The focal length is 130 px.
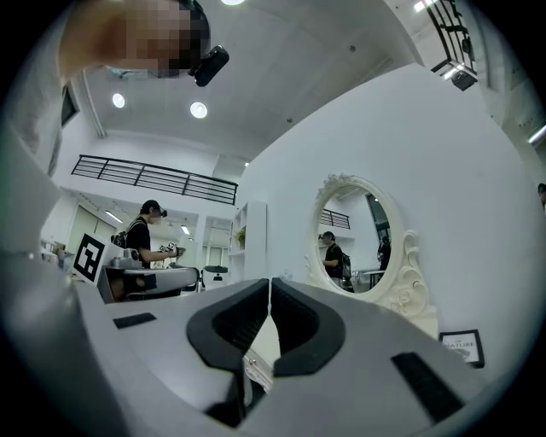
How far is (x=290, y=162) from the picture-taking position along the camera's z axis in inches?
51.25

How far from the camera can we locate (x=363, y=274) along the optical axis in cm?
51.3

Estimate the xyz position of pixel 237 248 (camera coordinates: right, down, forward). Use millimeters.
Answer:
(-477, 432, 1626)

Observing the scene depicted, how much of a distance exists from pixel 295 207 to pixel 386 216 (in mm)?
687

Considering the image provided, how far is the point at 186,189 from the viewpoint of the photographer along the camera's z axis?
317.6cm

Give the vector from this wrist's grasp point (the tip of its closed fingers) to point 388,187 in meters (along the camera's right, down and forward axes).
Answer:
(0.497, -0.175, 0.330)

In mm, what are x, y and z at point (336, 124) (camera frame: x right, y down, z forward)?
(463, -679, 780)

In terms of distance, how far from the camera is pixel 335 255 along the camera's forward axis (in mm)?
688

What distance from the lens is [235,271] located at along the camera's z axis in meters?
1.684

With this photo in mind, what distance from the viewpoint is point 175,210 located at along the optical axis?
9.272 feet

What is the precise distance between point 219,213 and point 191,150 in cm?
273.5

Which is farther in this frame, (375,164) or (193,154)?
(193,154)

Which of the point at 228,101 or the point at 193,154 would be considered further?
the point at 193,154

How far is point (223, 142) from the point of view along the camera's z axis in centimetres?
410.5

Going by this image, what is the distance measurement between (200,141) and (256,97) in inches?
93.58

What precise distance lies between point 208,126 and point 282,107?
250.6 centimetres

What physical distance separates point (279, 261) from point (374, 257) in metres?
0.790

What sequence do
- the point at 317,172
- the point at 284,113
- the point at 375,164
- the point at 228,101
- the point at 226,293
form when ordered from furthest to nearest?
the point at 284,113 > the point at 228,101 > the point at 317,172 > the point at 375,164 > the point at 226,293

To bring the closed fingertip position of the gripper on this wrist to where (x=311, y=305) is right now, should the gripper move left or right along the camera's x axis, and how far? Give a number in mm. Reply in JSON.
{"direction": "right", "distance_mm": 28}

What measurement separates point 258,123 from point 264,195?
3.485 metres

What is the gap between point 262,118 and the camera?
3631mm

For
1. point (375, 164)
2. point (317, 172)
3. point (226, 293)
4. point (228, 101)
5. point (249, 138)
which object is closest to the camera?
point (226, 293)

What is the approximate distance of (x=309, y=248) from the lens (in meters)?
0.800

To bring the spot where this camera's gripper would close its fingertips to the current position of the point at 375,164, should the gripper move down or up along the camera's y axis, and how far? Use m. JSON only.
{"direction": "up", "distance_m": 0.300}

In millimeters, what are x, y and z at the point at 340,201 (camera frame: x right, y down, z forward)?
(400, -89, 718)

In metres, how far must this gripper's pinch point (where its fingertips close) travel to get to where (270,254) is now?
1.229

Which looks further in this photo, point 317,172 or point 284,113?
point 284,113
